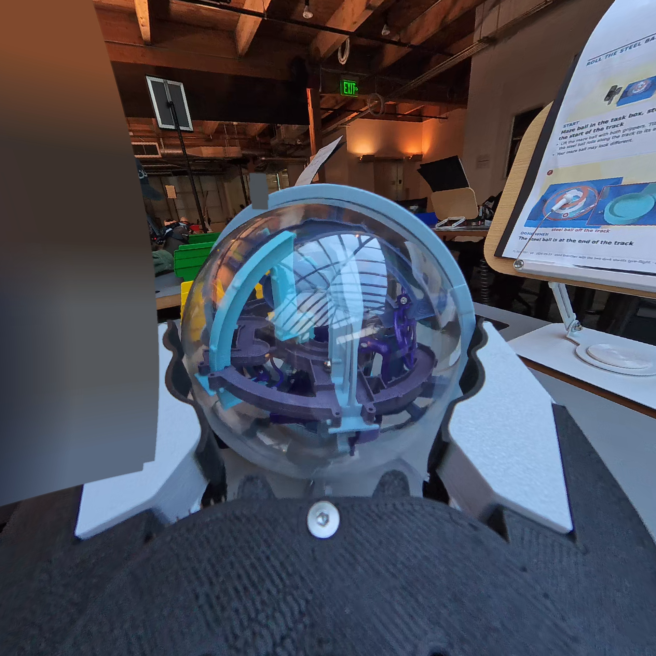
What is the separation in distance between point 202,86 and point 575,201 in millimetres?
5560

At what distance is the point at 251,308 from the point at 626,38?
1.713ft

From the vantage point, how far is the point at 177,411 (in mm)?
76

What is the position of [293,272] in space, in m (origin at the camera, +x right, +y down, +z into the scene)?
(-0.015, -0.024, 0.122)

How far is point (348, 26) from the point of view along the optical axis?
3.711m

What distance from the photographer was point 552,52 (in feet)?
11.153

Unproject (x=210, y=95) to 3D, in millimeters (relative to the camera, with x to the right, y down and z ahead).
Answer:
(-1789, -3550, 4196)

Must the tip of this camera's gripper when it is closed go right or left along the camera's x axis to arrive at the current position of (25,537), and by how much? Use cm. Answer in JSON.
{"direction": "left", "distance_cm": 5.5}

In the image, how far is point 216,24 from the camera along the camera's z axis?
3.874 metres

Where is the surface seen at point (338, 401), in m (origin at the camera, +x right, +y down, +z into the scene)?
(0.005, 0.032, 0.119)

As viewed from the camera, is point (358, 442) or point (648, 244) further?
point (648, 244)

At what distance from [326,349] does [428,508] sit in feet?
0.247

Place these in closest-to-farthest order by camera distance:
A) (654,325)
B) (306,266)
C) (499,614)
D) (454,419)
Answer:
(499,614), (454,419), (306,266), (654,325)

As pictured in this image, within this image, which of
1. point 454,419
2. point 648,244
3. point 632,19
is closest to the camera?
point 454,419

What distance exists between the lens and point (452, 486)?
68 mm

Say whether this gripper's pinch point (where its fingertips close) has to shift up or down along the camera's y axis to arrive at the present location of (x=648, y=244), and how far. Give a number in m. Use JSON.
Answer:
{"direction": "up", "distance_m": 0.072}

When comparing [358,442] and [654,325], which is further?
[654,325]

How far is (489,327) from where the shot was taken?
0.111 metres

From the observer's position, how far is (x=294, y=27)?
4039mm

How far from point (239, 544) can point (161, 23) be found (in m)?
5.919

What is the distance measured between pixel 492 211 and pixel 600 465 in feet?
8.514

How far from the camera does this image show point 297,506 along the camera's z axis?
2.05 inches

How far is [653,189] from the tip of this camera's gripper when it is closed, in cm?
38.2

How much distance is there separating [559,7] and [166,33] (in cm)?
495.2

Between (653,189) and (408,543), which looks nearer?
(408,543)

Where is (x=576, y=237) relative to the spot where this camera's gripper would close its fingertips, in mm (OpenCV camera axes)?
(300, -95, 178)

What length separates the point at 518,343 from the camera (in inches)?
17.67
